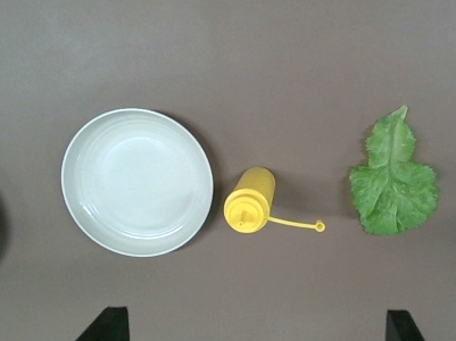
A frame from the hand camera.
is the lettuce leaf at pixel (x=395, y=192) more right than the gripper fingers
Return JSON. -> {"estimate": true}
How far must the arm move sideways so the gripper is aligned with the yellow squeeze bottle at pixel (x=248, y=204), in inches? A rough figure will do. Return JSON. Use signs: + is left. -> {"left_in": 1}
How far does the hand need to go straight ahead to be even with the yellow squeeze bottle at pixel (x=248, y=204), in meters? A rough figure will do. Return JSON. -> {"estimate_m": 0.28}
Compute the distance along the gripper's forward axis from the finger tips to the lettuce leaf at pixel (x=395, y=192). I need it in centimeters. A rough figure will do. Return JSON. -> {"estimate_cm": 41}
